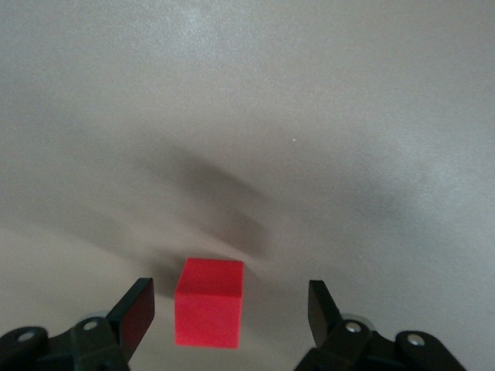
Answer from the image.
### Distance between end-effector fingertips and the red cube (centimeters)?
Something like 1.8 cm.

